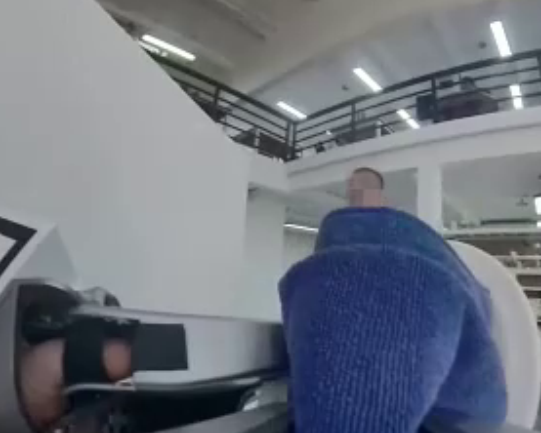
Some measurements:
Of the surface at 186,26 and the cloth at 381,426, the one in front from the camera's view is the cloth at 381,426.
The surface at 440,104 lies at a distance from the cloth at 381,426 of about 4.1 m.
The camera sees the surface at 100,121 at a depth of 1.8 m.
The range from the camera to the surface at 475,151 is 2.6 m.
